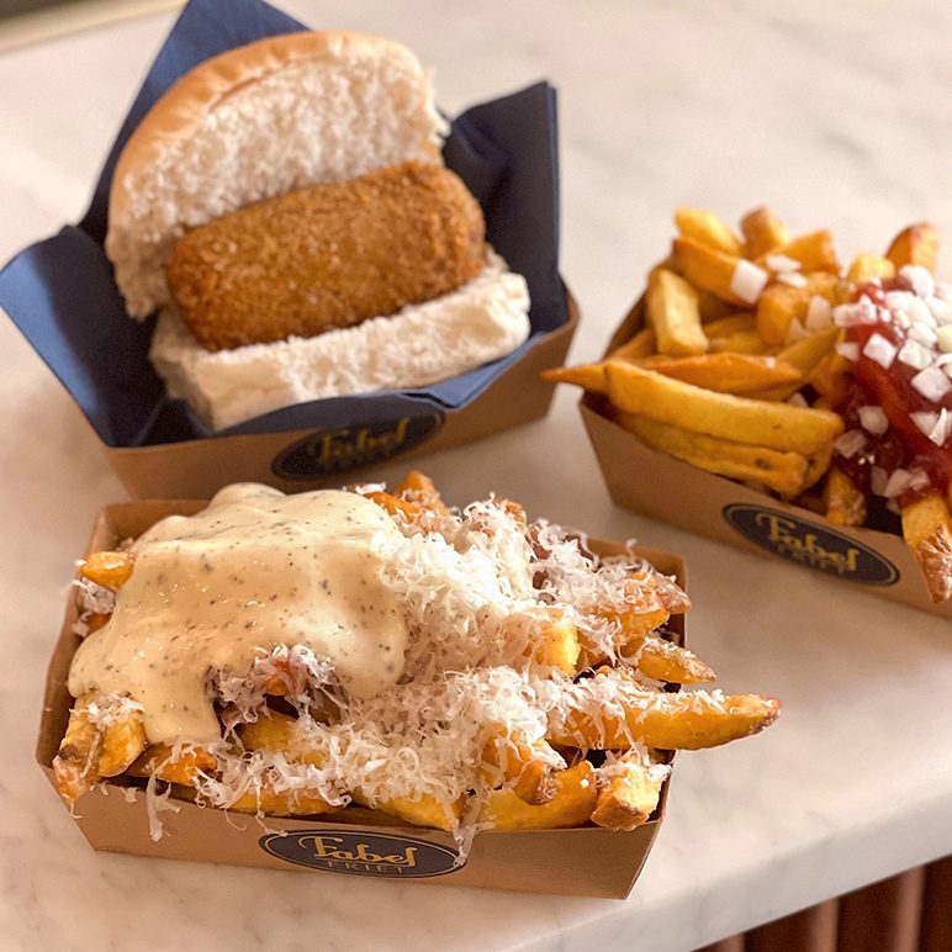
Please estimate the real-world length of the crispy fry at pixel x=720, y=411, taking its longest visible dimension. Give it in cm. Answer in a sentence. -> The overall length of the crispy fry at pixel x=720, y=411 works out to 5.8 centimetres.
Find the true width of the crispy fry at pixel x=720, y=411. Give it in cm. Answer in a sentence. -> To grasp the crispy fry at pixel x=720, y=411, the gripper must open about 1.1 centimetres.
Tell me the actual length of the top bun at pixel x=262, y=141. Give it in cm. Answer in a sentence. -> Measured along its longest side, the top bun at pixel x=262, y=141 is about 9.7 centimetres.
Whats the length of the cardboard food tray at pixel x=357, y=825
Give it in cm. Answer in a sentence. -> Measured end to end, the cardboard food tray at pixel x=357, y=825 is approximately 14.3 centimetres.
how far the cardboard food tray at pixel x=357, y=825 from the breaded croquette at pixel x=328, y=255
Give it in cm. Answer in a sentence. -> A string stretched from the cardboard food tray at pixel x=357, y=825 to the breaded croquette at pixel x=328, y=255 would measure 17.7 centimetres.
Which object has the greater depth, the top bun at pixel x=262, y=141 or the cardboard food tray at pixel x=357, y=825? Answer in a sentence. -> Of the top bun at pixel x=262, y=141 and the cardboard food tray at pixel x=357, y=825, the one farther from the camera is the top bun.
